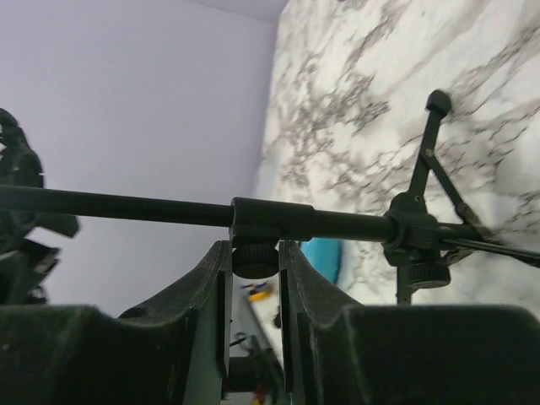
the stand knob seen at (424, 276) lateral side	right
